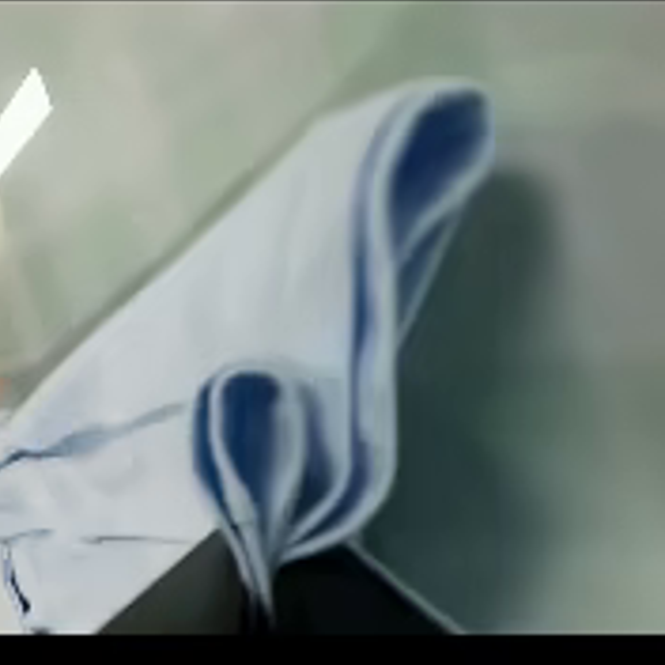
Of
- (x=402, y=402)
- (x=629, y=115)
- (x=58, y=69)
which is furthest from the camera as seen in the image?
(x=58, y=69)

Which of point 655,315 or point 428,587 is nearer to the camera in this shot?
point 655,315

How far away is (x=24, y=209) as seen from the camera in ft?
1.117

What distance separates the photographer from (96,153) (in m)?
0.287

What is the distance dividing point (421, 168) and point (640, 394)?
5.9 centimetres

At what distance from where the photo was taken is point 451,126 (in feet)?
0.552

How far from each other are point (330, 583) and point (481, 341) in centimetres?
6.1

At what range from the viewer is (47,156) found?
31.1cm

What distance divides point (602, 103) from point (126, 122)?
16.4 cm

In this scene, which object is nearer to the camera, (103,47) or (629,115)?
(629,115)

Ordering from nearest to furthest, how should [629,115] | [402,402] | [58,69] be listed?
1. [629,115]
2. [402,402]
3. [58,69]

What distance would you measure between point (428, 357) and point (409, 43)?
6.6 cm

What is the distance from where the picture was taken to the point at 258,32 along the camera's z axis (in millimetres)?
205

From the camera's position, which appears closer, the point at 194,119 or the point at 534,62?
the point at 534,62

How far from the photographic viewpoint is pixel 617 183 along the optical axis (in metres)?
0.146

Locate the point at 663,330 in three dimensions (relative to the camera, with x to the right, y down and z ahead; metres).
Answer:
(0.054, 0.000, 0.149)

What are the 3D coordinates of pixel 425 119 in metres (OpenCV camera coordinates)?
(0.017, -0.041, 0.168)

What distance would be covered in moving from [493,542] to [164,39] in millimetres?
156

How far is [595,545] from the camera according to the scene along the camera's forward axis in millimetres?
173

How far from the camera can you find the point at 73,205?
308mm

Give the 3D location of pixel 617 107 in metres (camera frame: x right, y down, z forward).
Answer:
(0.045, -0.035, 0.143)

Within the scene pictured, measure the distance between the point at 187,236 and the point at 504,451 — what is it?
12.3 cm

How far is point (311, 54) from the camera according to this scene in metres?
0.194
